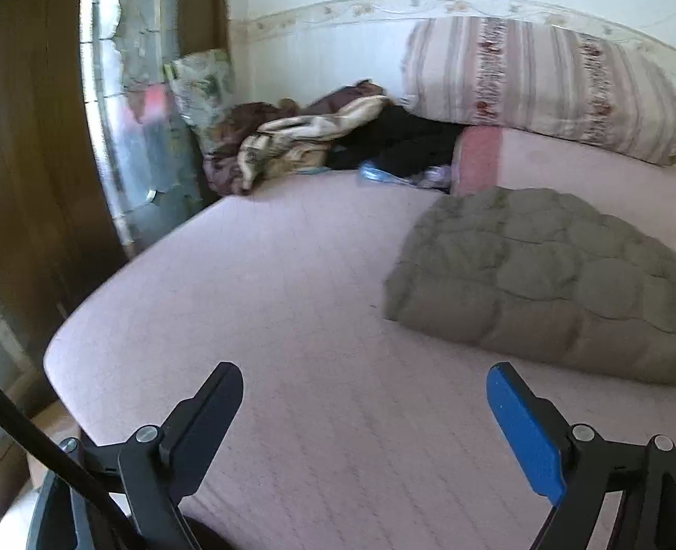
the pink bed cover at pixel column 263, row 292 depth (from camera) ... 0.44m
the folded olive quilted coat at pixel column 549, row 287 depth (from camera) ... 0.27m
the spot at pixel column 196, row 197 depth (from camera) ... 1.07m
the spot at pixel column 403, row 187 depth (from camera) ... 0.72m
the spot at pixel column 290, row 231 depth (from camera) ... 0.59m
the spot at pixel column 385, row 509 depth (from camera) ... 0.20m
